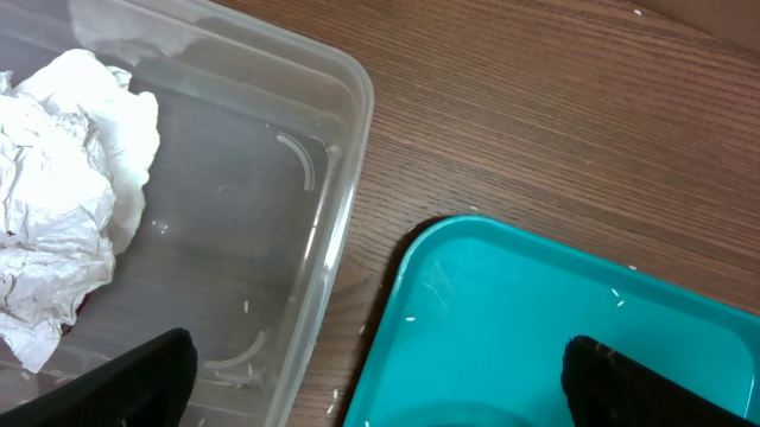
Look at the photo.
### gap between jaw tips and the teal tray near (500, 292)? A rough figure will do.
186 mm

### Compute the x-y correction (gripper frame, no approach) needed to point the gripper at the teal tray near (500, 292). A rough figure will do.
right 81 mm; down 90 mm

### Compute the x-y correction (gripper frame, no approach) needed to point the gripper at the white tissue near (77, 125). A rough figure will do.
left 146 mm; up 30 mm

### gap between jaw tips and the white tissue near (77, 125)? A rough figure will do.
188 mm

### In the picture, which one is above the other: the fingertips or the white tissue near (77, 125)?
the white tissue near (77, 125)

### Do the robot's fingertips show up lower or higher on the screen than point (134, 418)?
higher

